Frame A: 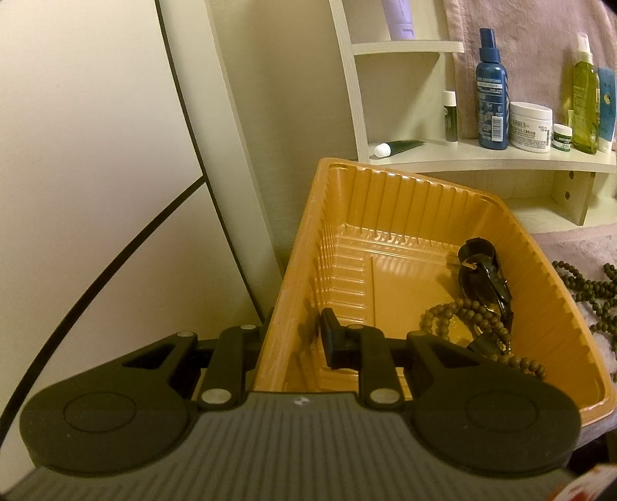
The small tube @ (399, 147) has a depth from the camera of 0.326 m.
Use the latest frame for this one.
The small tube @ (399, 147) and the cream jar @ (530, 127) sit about 0.185 m from each other.
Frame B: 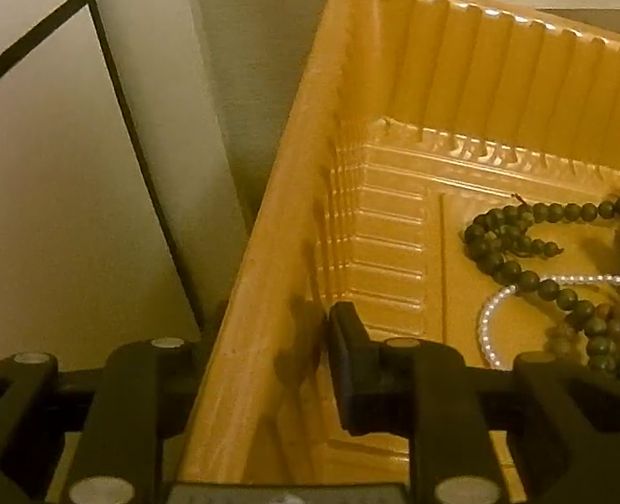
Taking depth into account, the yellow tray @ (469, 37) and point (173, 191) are 0.284 m apart.
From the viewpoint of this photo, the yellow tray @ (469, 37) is 0.275 m away.
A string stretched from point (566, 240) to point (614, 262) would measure 0.024 m.
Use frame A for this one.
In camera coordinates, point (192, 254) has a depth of 0.372 m.
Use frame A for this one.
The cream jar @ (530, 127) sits 0.253 m from the camera.
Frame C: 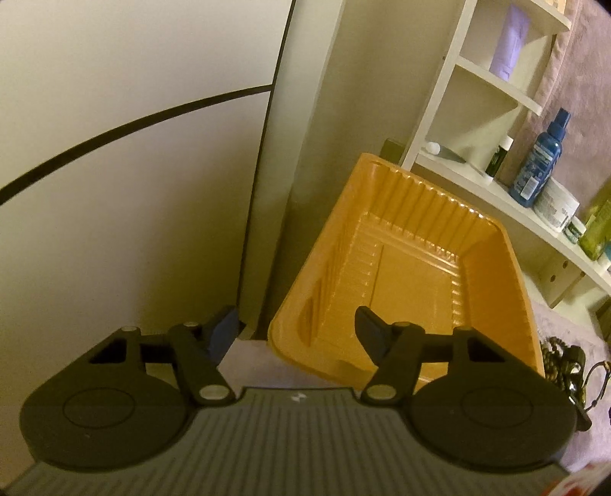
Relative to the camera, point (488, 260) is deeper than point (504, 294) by 0.053 m.
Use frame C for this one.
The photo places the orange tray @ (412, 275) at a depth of 0.297 m.
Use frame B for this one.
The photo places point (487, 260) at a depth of 0.234 m.
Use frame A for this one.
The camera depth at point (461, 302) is 0.214 m.
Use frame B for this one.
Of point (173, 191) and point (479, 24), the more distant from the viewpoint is point (173, 191).
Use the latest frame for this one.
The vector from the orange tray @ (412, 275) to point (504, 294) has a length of 0.109 m.
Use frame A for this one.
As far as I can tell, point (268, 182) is 0.442 m from the camera.
